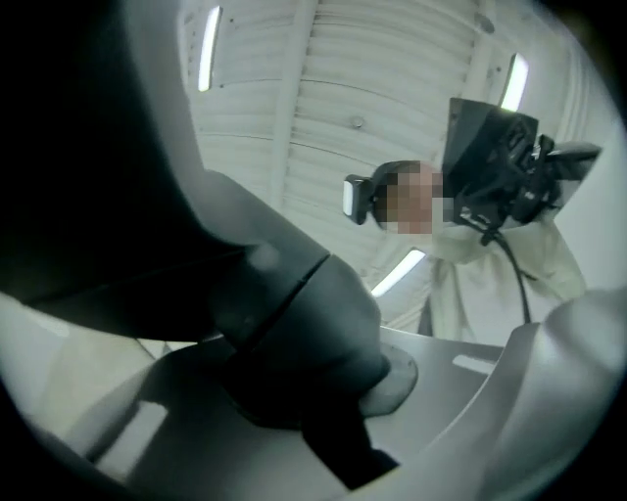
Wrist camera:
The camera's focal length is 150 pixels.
Q: If you measured from the camera, would the point at (340, 176) or the point at (308, 221) be closer?
A: The point at (340, 176) is closer.
Q: If you measured from the camera, would the point at (245, 133) or the point at (239, 165) be closer?
A: The point at (245, 133) is closer.
Q: i need the depth for the point at (337, 235)
A: Roughly 224 centimeters.
Q: How far from the camera would you say the point at (303, 199) is?
A: 202 centimeters from the camera.
